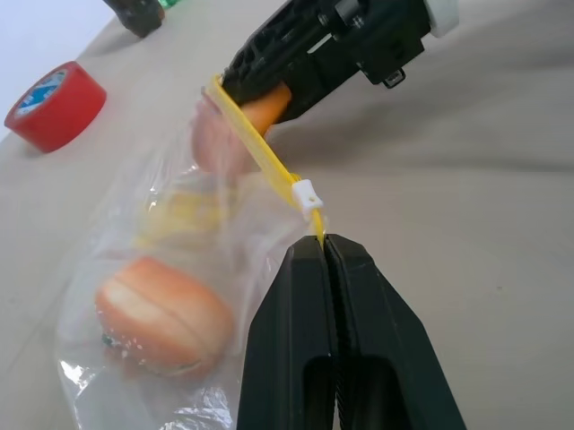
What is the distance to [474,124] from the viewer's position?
17.1cm

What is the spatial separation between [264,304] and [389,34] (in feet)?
0.417

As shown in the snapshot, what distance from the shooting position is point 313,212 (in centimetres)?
10.1

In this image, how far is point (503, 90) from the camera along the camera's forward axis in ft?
0.572

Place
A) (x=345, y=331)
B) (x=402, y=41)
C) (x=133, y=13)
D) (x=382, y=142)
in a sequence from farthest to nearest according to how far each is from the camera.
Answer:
1. (x=133, y=13)
2. (x=382, y=142)
3. (x=402, y=41)
4. (x=345, y=331)

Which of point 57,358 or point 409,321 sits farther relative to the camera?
point 57,358

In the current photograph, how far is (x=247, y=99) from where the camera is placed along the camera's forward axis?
179 millimetres

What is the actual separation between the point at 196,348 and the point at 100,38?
0.649 metres

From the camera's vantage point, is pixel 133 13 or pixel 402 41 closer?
pixel 402 41

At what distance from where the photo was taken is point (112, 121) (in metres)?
0.383

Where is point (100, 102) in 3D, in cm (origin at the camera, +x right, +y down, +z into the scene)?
(-22.1, -13.6, 41.6)

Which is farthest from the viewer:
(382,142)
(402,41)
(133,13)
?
(133,13)

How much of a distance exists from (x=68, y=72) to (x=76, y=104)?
0.046m

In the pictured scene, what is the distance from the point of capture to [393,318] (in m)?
0.064

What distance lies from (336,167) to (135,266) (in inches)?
4.49

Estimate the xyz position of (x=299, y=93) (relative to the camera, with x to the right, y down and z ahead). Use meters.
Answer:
(0.007, -0.064, 0.184)

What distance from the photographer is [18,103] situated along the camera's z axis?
0.432m

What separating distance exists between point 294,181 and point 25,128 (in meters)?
0.410

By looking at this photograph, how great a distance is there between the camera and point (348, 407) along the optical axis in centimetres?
6.4

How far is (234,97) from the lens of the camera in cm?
18.0

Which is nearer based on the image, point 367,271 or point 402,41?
point 367,271

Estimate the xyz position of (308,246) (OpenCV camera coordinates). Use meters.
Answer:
(0.005, 0.007, 0.086)

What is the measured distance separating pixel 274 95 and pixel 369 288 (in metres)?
0.136
